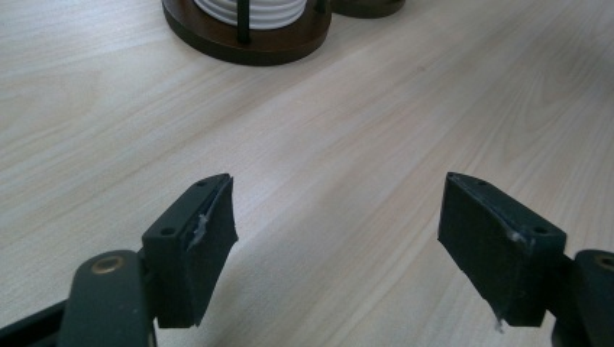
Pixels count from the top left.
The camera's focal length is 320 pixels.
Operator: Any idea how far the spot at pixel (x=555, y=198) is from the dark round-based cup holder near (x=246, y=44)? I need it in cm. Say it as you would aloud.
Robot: twenty centimetres
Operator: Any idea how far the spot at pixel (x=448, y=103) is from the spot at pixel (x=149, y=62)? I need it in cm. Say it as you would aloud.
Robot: eighteen centimetres
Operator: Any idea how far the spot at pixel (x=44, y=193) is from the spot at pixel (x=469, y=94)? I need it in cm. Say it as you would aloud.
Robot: twenty-five centimetres
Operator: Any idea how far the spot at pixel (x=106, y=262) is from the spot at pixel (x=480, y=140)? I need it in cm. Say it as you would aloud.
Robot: twenty centimetres
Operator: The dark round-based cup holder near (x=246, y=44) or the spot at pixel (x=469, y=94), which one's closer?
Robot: the dark round-based cup holder near (x=246, y=44)
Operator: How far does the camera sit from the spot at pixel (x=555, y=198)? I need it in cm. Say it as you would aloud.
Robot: eighteen centimetres
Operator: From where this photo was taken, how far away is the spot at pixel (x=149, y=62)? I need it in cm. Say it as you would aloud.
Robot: seventeen centimetres
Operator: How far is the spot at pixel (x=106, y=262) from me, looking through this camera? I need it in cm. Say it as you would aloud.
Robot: six centimetres
